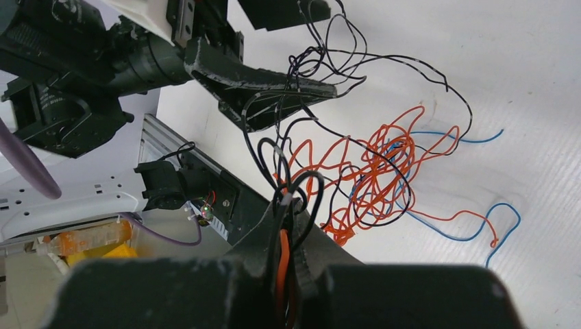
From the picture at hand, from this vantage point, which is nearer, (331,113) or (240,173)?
(331,113)

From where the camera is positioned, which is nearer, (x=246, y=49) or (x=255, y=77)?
(x=255, y=77)

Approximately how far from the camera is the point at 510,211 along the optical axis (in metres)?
0.305

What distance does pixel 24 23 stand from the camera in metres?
0.181

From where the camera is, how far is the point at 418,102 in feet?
1.158

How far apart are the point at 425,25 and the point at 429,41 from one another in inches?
0.76

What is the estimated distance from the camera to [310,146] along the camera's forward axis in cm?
45.3

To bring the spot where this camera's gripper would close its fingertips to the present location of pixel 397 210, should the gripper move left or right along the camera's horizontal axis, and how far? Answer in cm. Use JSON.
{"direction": "right", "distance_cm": 13.7}

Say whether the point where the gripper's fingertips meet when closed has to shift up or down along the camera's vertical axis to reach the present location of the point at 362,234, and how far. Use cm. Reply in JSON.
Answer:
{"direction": "down", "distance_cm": 7.5}

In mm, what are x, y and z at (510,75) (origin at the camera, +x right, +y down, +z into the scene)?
(222, -93, 296)

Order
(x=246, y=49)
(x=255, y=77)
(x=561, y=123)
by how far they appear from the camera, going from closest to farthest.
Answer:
(x=255, y=77) < (x=561, y=123) < (x=246, y=49)

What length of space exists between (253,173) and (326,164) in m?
0.157

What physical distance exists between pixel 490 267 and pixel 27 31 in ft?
1.474

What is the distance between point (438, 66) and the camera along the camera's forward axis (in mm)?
337

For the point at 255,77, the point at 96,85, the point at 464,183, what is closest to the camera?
the point at 255,77

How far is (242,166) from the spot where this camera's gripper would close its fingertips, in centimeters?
41.7

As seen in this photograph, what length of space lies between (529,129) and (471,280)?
342 millimetres

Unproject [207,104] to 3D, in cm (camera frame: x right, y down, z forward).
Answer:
(-17.1, -12.9, 60.8)

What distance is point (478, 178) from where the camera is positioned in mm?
320

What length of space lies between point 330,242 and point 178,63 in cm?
21.1

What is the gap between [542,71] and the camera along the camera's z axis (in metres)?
0.281

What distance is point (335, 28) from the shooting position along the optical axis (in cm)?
41.4

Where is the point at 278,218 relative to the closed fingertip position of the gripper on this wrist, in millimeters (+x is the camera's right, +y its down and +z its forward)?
(-3, 1, -43)

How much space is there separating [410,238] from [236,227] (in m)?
0.328

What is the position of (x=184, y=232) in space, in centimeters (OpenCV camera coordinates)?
(-24.3, 14.8, 67.3)

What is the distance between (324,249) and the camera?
0.081m

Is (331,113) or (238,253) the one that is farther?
(331,113)
